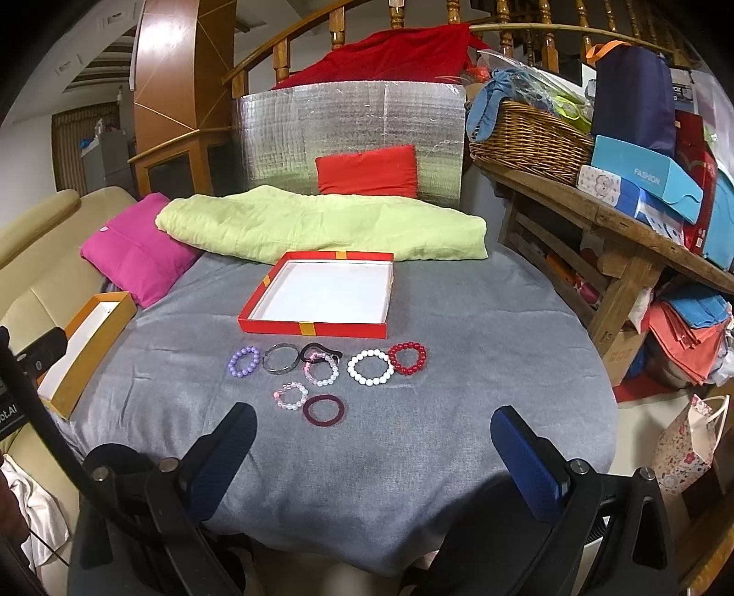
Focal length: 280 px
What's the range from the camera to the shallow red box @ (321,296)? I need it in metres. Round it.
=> Measured from the camera, the shallow red box @ (321,296) is 0.55 m away.
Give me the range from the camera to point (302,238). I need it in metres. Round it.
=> The camera is separated from point (302,238) by 0.66 m.
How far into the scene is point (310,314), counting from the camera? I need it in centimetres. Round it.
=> Measured from the camera, point (310,314) is 51 cm away.
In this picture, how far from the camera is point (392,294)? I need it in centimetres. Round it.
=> Seen from the camera, point (392,294) lies at a depth of 56 cm.
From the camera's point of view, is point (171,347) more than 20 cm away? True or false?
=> True.
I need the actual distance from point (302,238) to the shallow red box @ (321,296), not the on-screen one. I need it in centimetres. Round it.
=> In the real scene, point (302,238) and the shallow red box @ (321,296) are separated by 20 cm, point to point.
